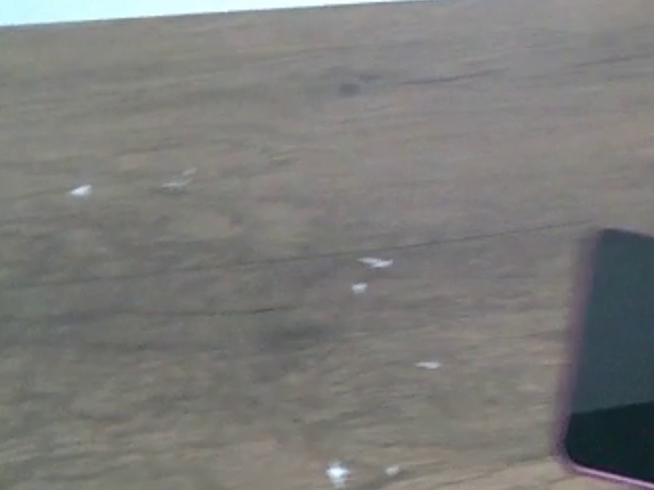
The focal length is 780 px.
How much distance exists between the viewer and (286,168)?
489 mm

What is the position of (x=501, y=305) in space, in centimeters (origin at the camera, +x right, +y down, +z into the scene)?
(9.5, 3.3, 41.6)

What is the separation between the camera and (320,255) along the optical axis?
0.45 meters

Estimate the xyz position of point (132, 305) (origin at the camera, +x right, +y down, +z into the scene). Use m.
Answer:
(-0.103, 0.033, 0.436)

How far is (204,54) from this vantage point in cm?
56.0

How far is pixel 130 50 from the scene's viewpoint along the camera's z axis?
1.863ft

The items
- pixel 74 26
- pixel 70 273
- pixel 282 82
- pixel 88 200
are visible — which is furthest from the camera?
pixel 74 26

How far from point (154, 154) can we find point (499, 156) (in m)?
0.21

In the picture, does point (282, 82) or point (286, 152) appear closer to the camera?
point (286, 152)

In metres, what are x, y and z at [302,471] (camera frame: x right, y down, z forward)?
(-0.011, 0.107, 0.370)

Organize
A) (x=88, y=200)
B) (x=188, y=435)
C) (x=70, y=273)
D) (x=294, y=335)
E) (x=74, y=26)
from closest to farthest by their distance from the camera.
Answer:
1. (x=188, y=435)
2. (x=294, y=335)
3. (x=70, y=273)
4. (x=88, y=200)
5. (x=74, y=26)

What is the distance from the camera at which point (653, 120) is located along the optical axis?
492 mm

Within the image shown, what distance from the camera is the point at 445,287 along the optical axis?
1.398 feet

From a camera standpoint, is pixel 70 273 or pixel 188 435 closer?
pixel 188 435

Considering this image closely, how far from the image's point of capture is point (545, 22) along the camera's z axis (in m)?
0.56

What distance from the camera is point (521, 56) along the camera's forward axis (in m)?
0.54

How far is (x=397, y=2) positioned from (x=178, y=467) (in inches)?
14.62

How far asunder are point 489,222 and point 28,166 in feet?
0.93

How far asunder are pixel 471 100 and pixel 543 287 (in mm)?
154

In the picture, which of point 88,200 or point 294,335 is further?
point 88,200

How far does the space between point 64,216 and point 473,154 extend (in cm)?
24.6

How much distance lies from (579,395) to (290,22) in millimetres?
344

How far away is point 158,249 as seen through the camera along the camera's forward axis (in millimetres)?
458
